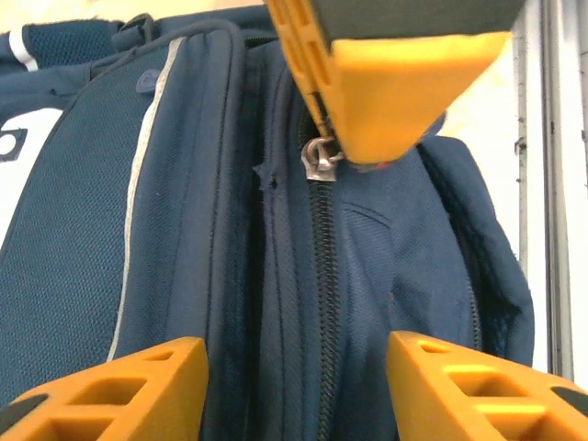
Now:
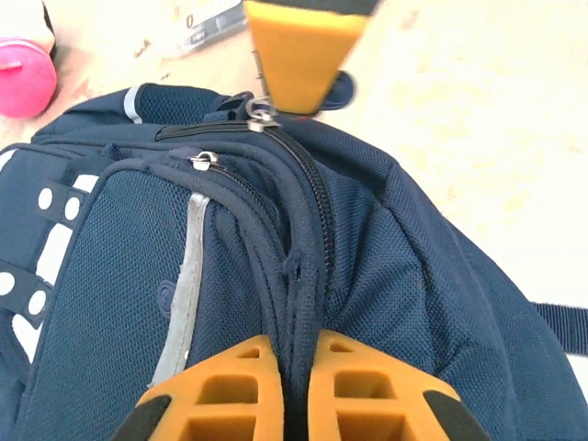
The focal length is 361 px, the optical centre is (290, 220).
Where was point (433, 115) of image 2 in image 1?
hidden
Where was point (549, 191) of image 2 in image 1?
[479, 120]
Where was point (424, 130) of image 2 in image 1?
hidden
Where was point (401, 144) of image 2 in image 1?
hidden
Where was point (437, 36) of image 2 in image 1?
out of view
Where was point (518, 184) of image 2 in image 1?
[453, 115]
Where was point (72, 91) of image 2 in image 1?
out of view
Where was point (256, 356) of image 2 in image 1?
on the gripper
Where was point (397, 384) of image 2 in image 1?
on the gripper
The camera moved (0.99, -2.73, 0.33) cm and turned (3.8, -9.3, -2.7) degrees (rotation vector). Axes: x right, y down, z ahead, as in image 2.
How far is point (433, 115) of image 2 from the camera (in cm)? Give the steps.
Same point in image 1: hidden, so can't triangulate
Estimated depth ≈ 26.6 cm
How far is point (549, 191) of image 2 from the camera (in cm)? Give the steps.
Same point in image 1: (479, 120)
Lens distortion: small
Without the rotation = (479, 120) rotated by (-3.8, 9.3, 2.7) degrees = (562, 147)
Parallax in y = 147 − 191 = -44 px
Pixels from centre = 147 − 220 = -73 px
Depth = (focal length × move down − pixels from centre × move ahead) / parallax = (361 × (-2.73) − (-73) × 0.33) / (-44) = (-985.53 − (-24.09)) / (-44) = -961.44 / (-44) = 21.9 cm
